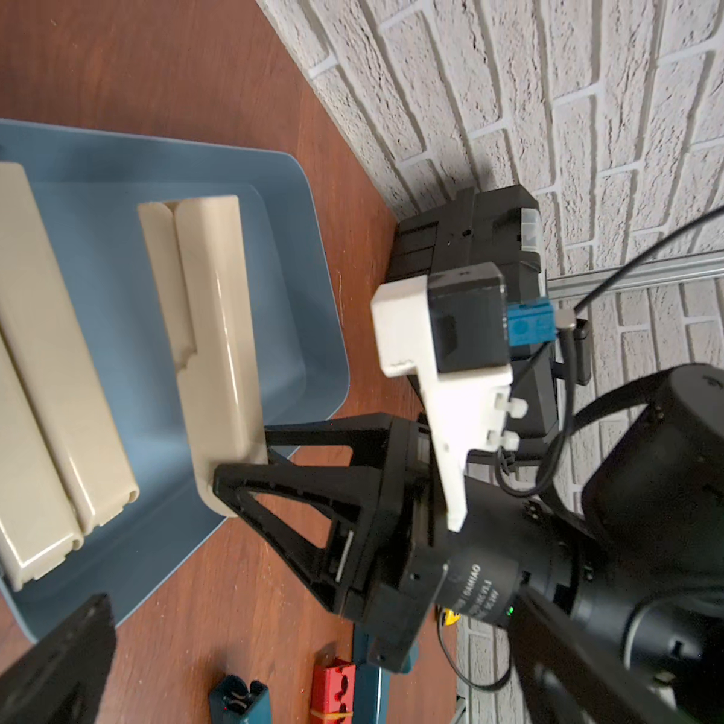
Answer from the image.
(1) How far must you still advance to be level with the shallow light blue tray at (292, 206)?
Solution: 0.289 m.
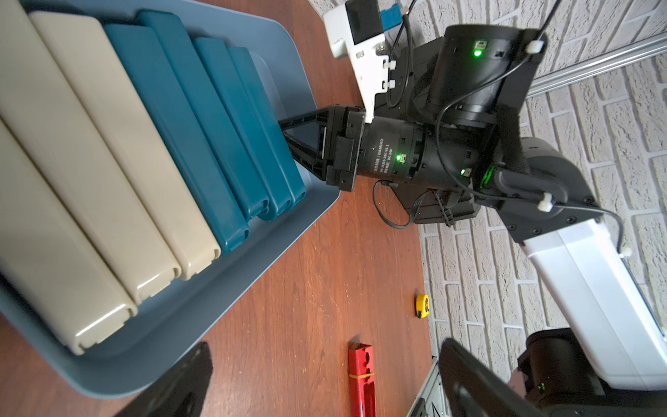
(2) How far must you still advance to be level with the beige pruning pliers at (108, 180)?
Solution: 0.054 m.
